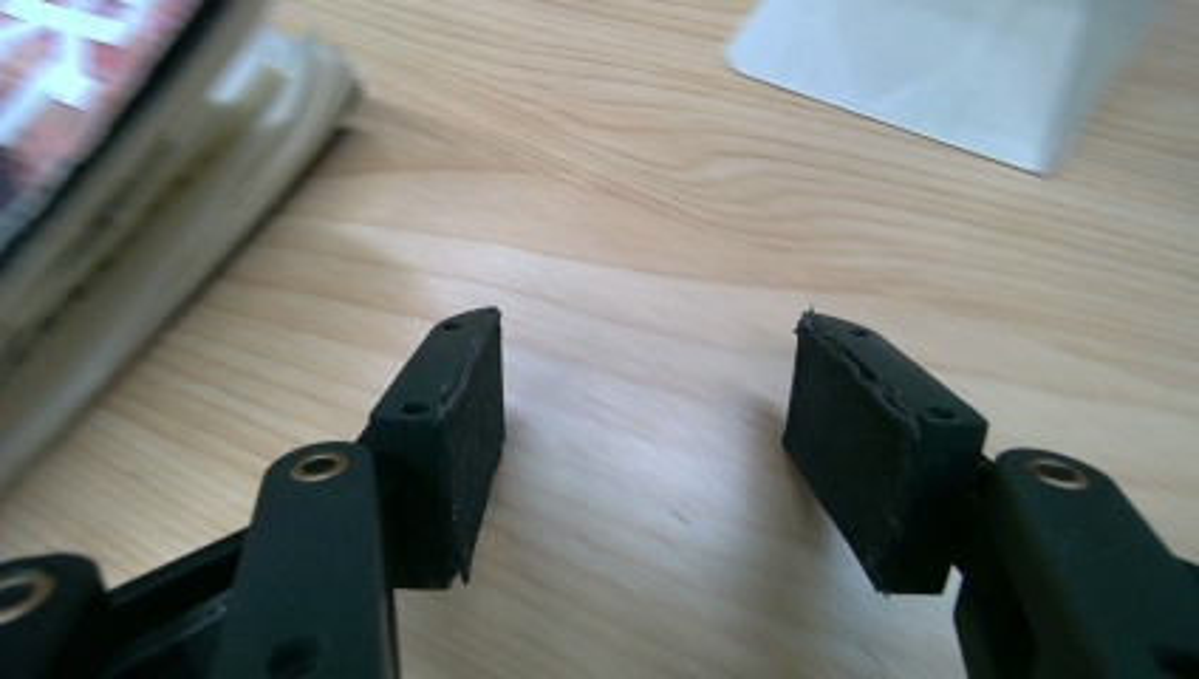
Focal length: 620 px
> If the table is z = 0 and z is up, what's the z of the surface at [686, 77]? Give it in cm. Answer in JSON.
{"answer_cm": 0.0}
